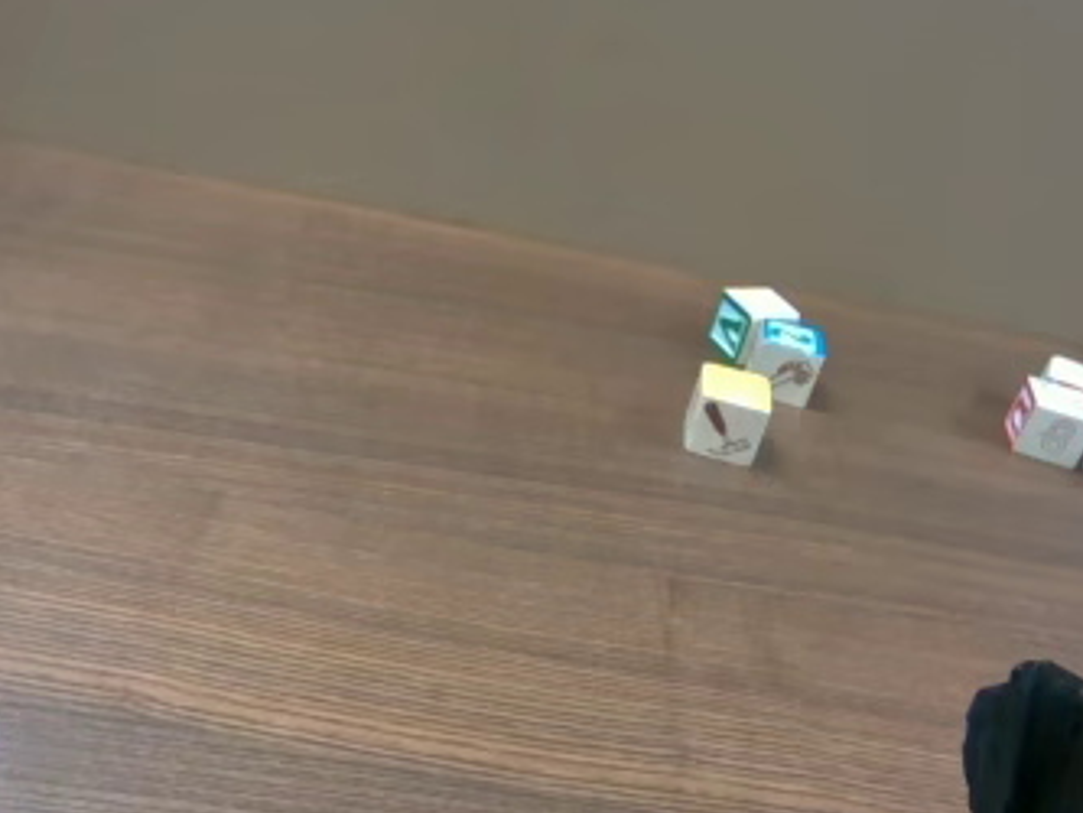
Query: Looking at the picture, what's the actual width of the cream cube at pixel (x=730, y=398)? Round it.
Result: 0.03 m
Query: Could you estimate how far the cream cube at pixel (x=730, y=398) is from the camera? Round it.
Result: 0.45 m
